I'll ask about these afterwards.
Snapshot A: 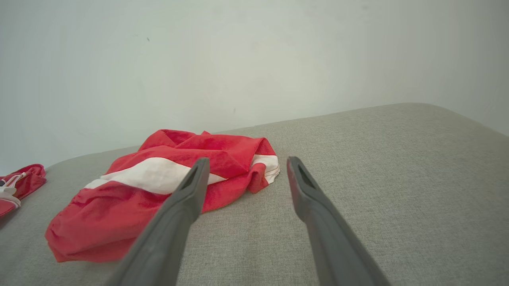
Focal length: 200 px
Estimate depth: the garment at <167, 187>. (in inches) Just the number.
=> 8.1
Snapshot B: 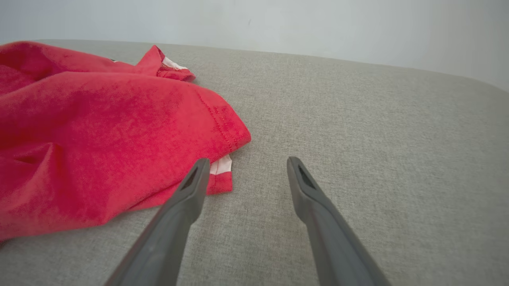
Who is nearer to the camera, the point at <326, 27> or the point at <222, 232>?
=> point at <222, 232>
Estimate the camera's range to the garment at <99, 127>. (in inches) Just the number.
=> 5.3
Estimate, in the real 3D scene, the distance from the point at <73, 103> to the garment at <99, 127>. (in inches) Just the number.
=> 0.8
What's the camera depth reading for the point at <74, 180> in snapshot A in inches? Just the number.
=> 15.4
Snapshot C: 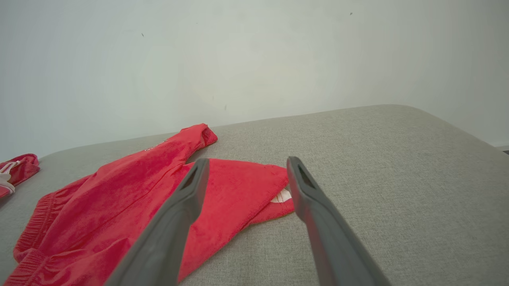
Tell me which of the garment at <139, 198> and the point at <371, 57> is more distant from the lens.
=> point at <371, 57>
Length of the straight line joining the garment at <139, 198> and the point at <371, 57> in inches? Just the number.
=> 25.6
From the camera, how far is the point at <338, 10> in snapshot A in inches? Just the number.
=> 18.4
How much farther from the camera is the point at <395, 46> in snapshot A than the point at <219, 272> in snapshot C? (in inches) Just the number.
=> 12.4
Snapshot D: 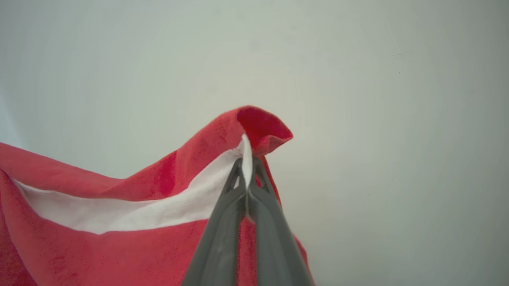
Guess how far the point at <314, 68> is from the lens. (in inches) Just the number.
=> 15.6
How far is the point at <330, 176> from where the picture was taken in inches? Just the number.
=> 16.4
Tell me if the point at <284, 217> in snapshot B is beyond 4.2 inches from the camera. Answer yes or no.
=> yes
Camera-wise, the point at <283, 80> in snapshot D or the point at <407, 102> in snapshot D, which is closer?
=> point at <407, 102> in snapshot D
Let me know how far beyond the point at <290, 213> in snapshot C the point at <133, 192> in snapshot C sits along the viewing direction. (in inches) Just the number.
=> 1.7
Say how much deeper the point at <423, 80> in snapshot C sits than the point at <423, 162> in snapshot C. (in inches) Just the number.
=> 11.8
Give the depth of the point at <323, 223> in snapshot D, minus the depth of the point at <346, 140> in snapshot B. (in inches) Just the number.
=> 9.7
